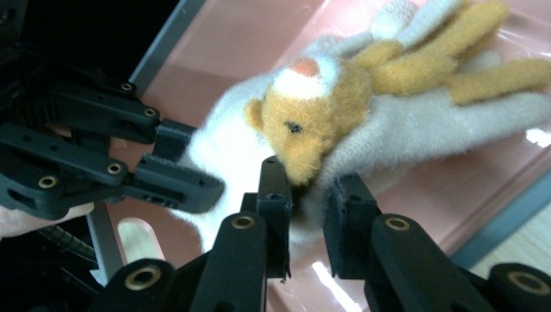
closer one (the surface at (394, 69), the surface at (172, 251)): the surface at (394, 69)
closer one (the surface at (27, 94), the surface at (254, 35)): the surface at (27, 94)
depth reading for the surface at (346, 122): 91 millimetres
true distance the surface at (172, 251) to the surface at (394, 69): 182 millimetres
the surface at (74, 185) range from camera: 110 millimetres
the surface at (27, 94) ↔ the surface at (282, 146) distance: 119 millimetres
